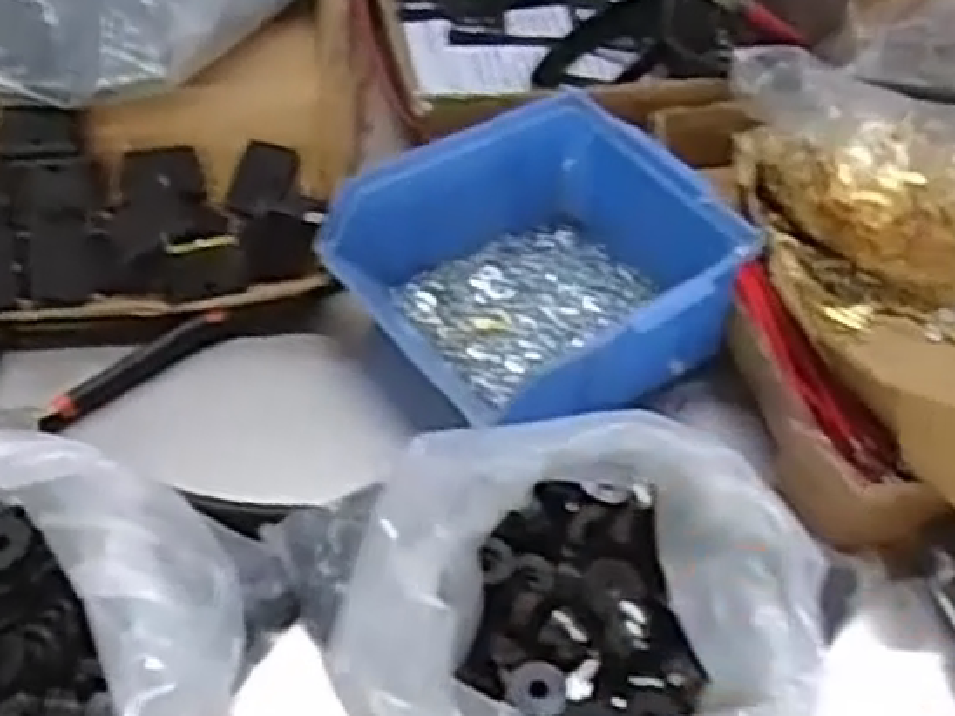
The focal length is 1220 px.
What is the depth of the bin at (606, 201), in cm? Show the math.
Opposite edges: (426, 144), (668, 383)
Real size ≈ 13.8 cm
Size in pixels = √((668 - 426)² + (383 - 144)²) = 340 px
Depth = focal length · real size / size in pixels = 1220 · 13.8 / 340 = 49.5 cm
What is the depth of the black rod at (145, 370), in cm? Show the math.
Opposite edges: (36, 425), (230, 316)
Real size ≈ 8.9 cm
Size in pixels = √((230 - 36)² + (425 - 316)²) = 223 px
Depth = focal length · real size / size in pixels = 1220 · 8.9 / 223 = 48.7 cm
